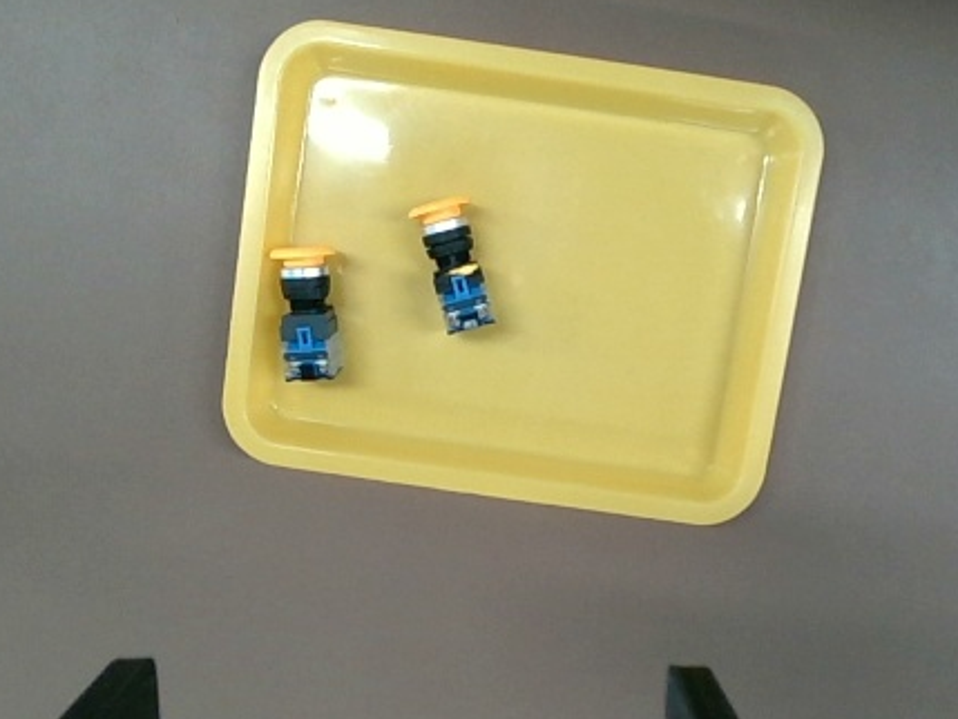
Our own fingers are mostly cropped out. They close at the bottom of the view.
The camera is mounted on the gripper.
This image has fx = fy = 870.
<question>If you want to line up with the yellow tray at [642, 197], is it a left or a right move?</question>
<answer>Right, no doubt.</answer>
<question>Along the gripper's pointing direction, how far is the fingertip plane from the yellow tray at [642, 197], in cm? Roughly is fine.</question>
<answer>Approximately 39 cm.</answer>
